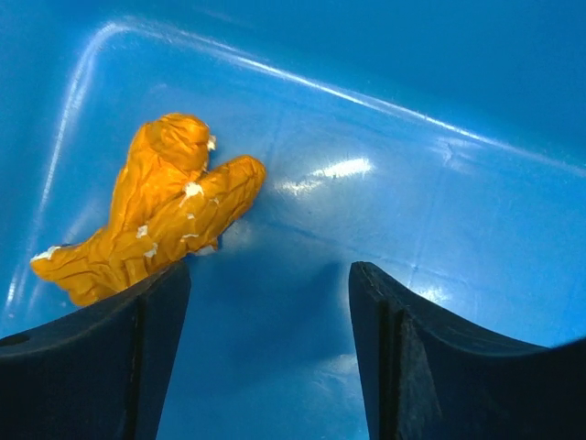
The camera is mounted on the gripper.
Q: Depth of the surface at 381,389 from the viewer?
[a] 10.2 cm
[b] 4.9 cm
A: [a] 10.2 cm
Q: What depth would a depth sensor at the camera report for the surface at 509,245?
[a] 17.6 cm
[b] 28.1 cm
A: [a] 17.6 cm
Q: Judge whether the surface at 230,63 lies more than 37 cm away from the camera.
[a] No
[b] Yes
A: [a] No
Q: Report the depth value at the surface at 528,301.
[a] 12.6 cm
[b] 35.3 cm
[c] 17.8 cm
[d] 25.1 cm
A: [c] 17.8 cm
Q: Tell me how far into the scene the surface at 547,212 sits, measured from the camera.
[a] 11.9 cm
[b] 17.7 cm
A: [b] 17.7 cm
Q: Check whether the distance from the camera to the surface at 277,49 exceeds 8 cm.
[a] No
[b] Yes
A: [b] Yes
